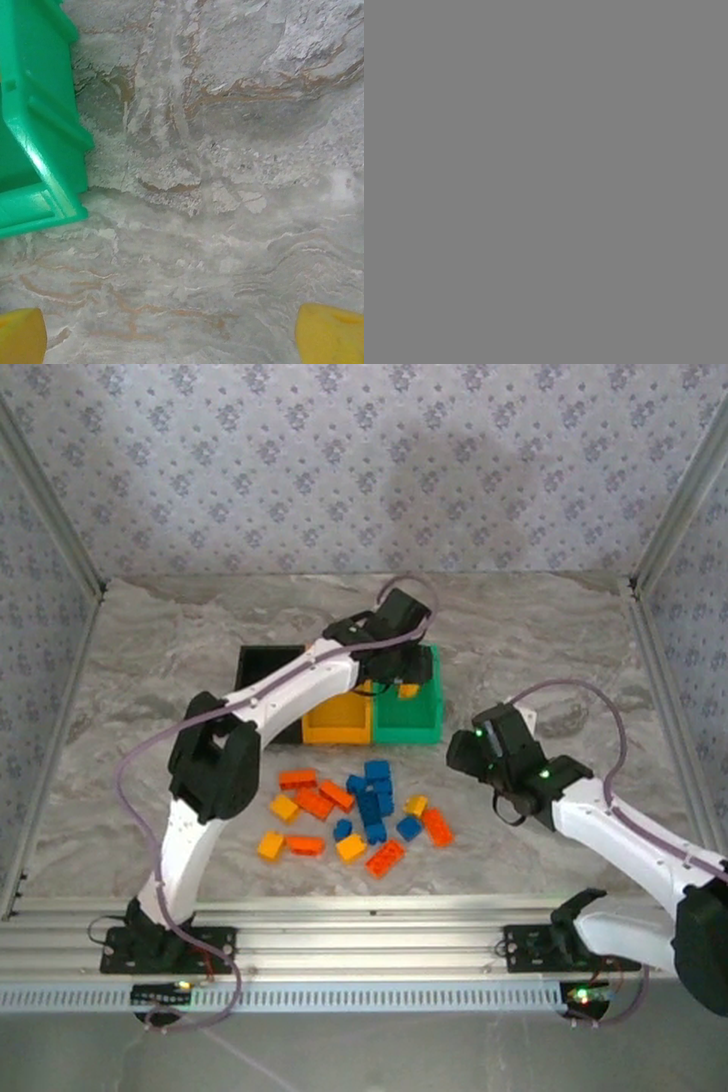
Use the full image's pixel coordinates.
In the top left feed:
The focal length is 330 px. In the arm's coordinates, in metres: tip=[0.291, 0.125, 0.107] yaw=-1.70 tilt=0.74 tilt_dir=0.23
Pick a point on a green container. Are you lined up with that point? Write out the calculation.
Green container: at (26, 124)
Going straight down, the gripper lands at: (222, 300)
Offset right in the picture ≈ -0.072 m
Offset up in the picture ≈ 0.081 m
Picture right, in the arm's axes = (cos(yaw), sin(yaw)) = (cos(-1.70), sin(-1.70)) = (-0.129, -0.992)
Picture up, in the arm's axes = (-sin(yaw), cos(yaw)) = (0.992, -0.129)
Move = offset right × picture right + offset up × picture up = -0.072 × (-0.129, -0.992) + 0.081 × (0.992, -0.129) = (0.090, 0.061) m
Target = tip + move = (0.291, 0.125) + (0.090, 0.061) = (0.381, 0.186) m
Length of the move = √(0.090² + 0.061²) = 0.109 m
Lined up (within 0.02 m)? 0.109 ≥ 0.02, so no
